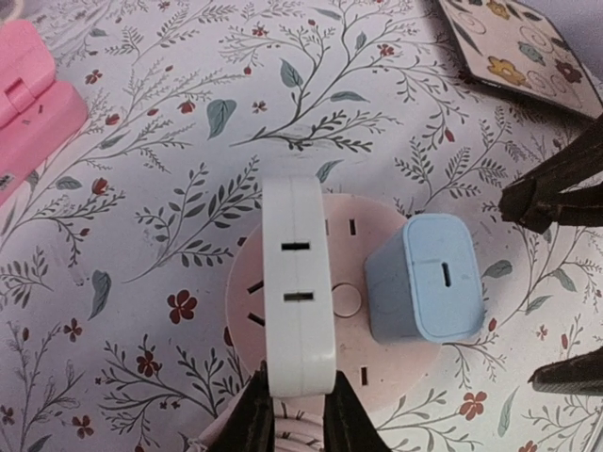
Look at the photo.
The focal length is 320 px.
Sorting items by how far they are from the camera, farthest first, does the white adapter near (298, 300) come after the socket near (382, 372)? Answer: yes
Suppose we store range-from-camera for the socket near (382, 372) and the white adapter near (298, 300). Which gets the maximum of the two ranges, the socket near (382, 372) or the white adapter near (298, 300)? Answer: the socket
